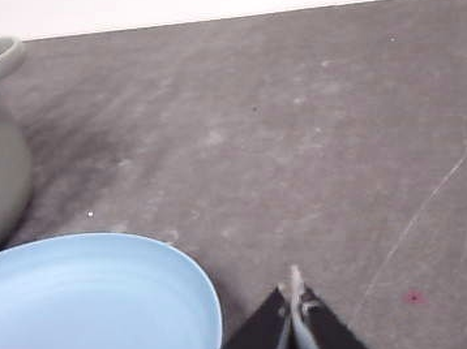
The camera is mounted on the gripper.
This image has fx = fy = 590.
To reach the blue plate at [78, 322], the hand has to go left.
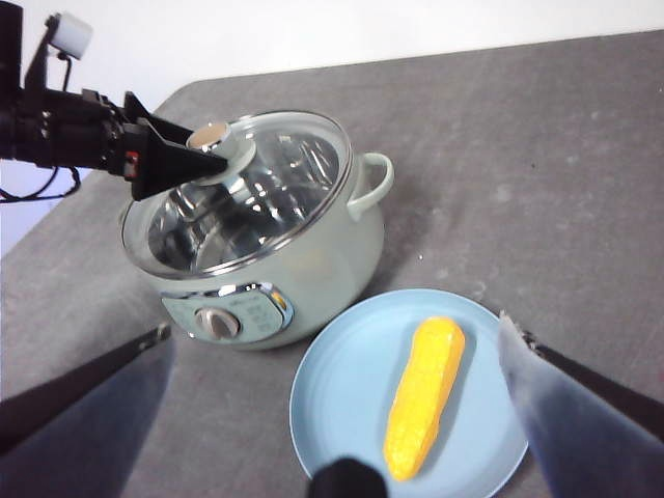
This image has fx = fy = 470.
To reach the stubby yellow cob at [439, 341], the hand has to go right.
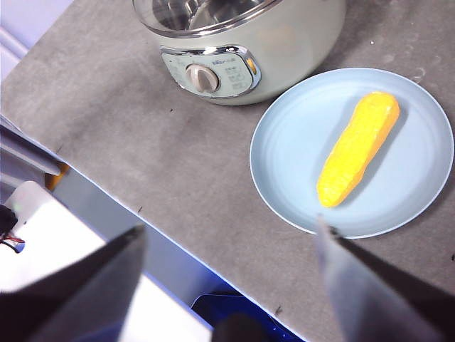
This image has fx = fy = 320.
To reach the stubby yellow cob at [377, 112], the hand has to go right.
